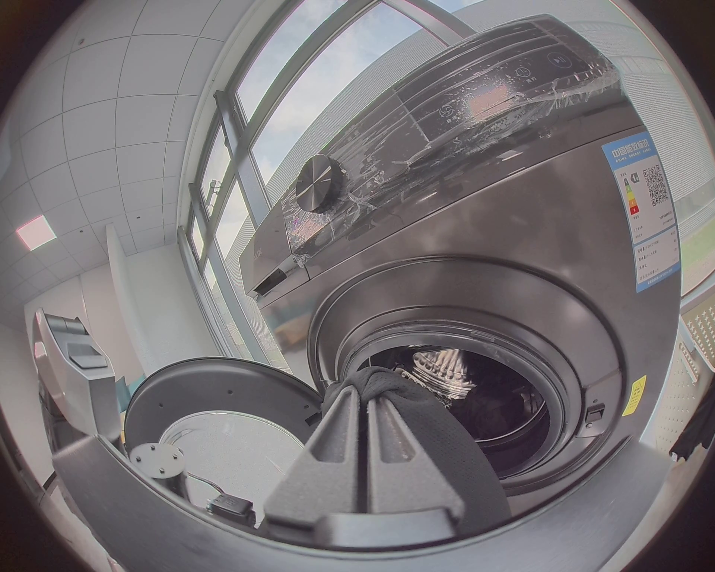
Operator: In this photo, does pixel x=378, y=326 lie less than 20 in from the point the shot was taken from? Yes or no?
Robot: yes
Operator: Which is the closer of the two, pixel x=259, y=387 or pixel x=190, y=199?
Robot: pixel x=259, y=387
Operator: What depth does the camera see pixel x=375, y=241 at?
Robot: 7.0 in
